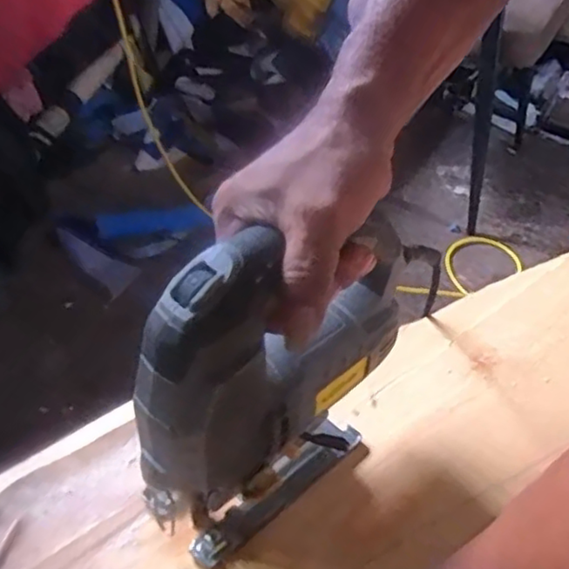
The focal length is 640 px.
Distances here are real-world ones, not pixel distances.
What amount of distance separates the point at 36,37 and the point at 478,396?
141.5 cm

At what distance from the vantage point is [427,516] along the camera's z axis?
424 millimetres

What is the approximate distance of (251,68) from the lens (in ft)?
6.758

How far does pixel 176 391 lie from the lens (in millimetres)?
299

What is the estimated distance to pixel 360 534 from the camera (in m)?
0.412

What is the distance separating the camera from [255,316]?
0.308 meters

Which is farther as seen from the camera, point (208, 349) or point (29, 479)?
point (29, 479)

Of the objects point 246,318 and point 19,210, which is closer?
point 246,318

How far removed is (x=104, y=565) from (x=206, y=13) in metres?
1.978

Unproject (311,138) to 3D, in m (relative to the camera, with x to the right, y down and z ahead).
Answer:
(0.013, -0.072, 0.317)

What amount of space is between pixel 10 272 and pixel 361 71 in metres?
1.365

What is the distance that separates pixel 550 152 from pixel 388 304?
72.67 inches

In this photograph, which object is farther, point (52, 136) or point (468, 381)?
point (52, 136)

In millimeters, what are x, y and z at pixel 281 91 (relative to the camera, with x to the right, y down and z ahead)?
(-9, -618, 2069)

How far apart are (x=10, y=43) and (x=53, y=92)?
0.186 m

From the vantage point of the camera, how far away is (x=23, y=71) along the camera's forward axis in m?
1.515

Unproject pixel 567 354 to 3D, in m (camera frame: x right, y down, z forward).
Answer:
(0.244, 0.060, 0.550)

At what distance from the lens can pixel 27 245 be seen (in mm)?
1562

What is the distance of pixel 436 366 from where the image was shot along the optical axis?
0.529 m

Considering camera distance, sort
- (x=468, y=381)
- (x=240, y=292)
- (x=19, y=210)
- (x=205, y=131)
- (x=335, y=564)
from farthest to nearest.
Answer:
(x=205, y=131)
(x=19, y=210)
(x=468, y=381)
(x=335, y=564)
(x=240, y=292)

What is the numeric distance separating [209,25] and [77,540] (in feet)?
6.327

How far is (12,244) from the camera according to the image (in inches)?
59.84

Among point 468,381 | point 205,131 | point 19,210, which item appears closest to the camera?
point 468,381
